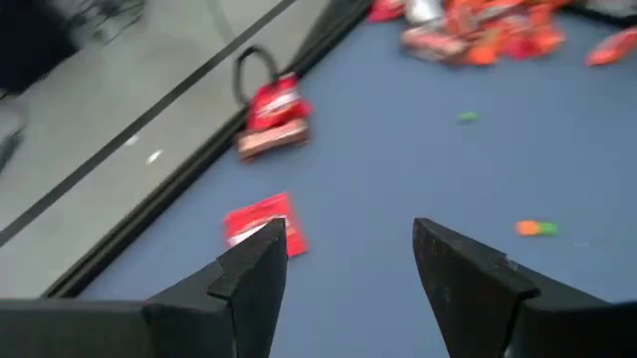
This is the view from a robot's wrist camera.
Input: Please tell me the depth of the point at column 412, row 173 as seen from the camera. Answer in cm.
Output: 37.5 cm
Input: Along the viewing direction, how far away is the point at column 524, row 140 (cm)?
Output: 38.3 cm
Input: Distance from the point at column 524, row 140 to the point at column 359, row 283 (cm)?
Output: 26.1 cm
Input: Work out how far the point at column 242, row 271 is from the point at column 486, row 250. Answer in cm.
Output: 5.8 cm
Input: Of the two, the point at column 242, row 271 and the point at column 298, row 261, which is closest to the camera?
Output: the point at column 242, row 271
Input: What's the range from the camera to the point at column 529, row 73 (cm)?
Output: 43.1 cm
